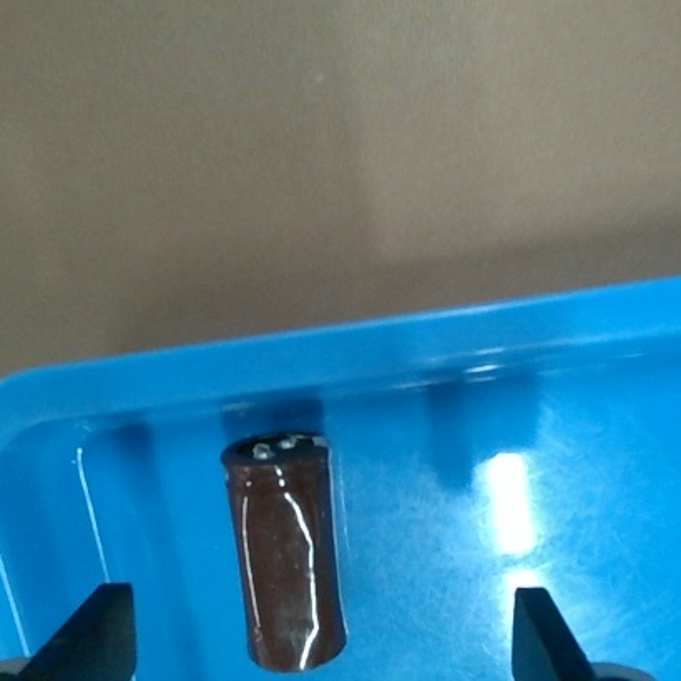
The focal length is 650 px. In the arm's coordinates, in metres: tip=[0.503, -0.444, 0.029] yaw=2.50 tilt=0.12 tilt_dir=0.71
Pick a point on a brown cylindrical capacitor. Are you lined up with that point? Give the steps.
Brown cylindrical capacitor: pixel (284, 548)
Where the gripper would land: (326, 601)
Offset right in the image ≈ -0.010 m
Offset up in the image ≈ 0.017 m
Image right, in the arm's axes = (cos(yaw), sin(yaw)) = (cos(2.50), sin(2.50)) = (-0.801, 0.598)
Image up, in the arm's axes = (-sin(yaw), cos(yaw)) = (-0.598, -0.801)
Move = offset right × image right + offset up × image up = -0.010 × (-0.801, 0.598) + 0.017 × (-0.598, -0.801) = (-0.002, -0.020) m
New position = tip + move = (0.503, -0.444) + (-0.002, -0.020) = (0.501, -0.464) m
Distance to move = √((-0.002)² + (-0.020)²) = 0.02010 m
Lined up (within 0.02 m)? 0.02010 ≥ 0.02, so no
